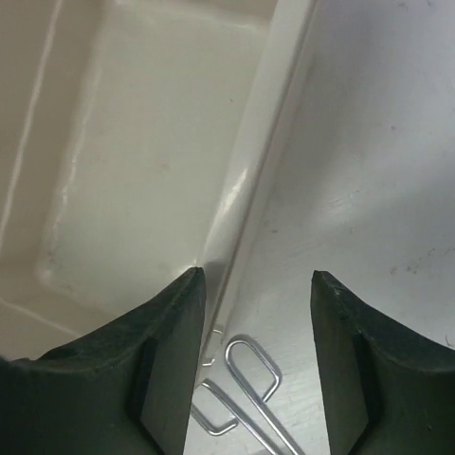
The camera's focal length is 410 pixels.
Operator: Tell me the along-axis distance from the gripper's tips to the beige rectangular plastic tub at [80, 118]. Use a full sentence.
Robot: In the gripper's forward direction, the gap from the tips to the beige rectangular plastic tub at [80, 118] measures 19.0 centimetres.
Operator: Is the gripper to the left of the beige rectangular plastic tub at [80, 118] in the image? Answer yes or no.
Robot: no
